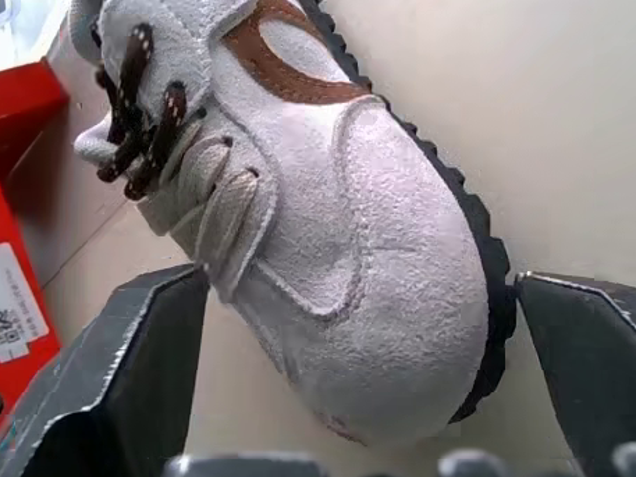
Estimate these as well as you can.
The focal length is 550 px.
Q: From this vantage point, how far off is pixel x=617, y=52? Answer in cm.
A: About 12.1 cm
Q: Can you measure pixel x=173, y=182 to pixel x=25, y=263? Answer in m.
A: About 0.232 m
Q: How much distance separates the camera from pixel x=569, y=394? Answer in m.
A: About 0.090 m
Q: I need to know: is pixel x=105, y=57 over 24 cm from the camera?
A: No
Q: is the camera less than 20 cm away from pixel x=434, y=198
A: Yes
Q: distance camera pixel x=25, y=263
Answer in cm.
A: About 32.4 cm
